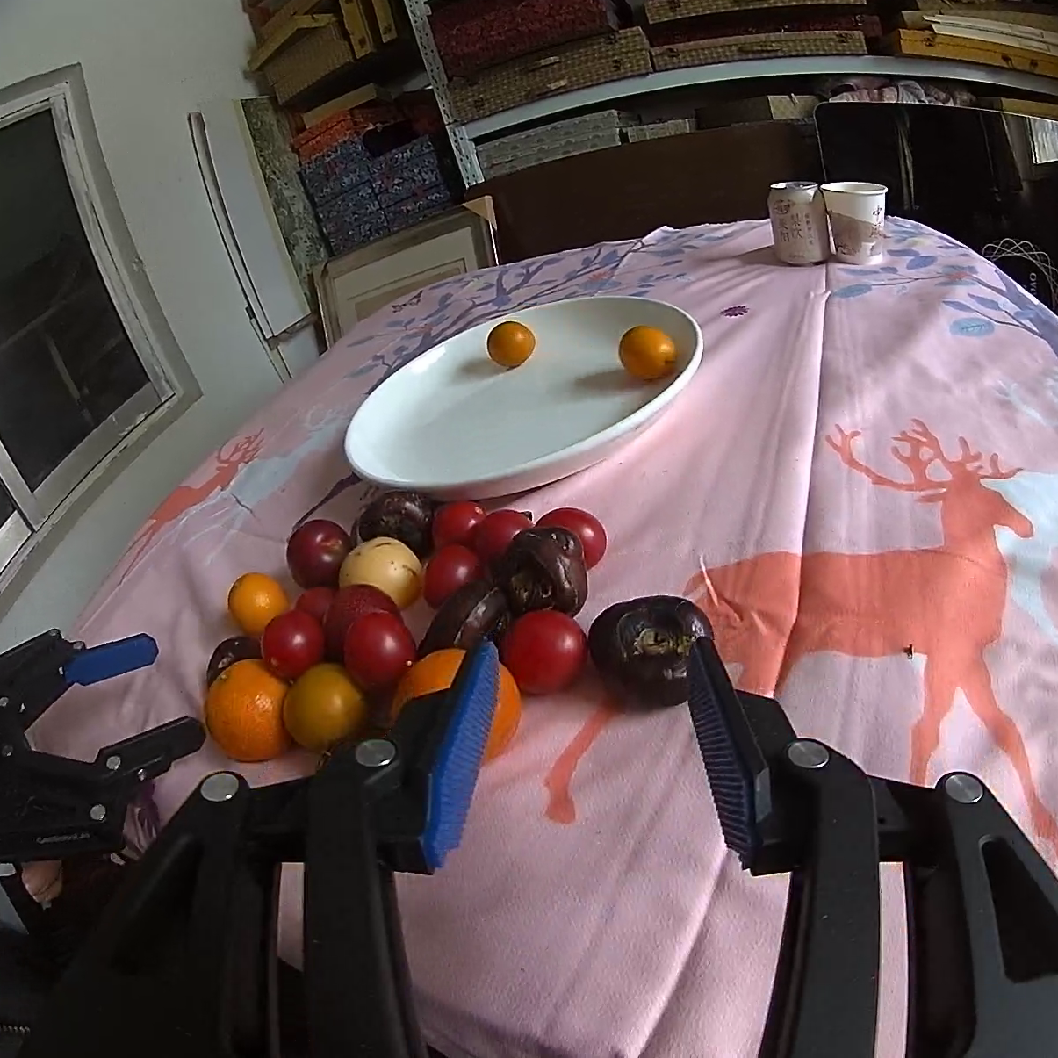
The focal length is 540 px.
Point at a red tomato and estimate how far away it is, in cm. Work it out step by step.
Pixel: (544, 647)
Endpoints: (523, 615), (567, 685)
Apparent size = √((567 − 523)² + (685 − 615)²) = 83 px
Actual size ≈ 3.0 cm
Depth = focal length × actual size / apparent size = 540 × 3.0 / 83 = 19.5 cm
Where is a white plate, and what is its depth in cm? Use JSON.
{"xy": [457, 426], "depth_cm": 38.5}
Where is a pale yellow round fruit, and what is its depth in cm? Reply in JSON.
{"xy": [383, 564], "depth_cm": 24.5}
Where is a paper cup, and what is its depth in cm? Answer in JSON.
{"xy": [852, 204], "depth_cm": 44.0}
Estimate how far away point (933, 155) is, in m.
0.845
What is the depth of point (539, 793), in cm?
16.1
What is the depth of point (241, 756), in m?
0.177
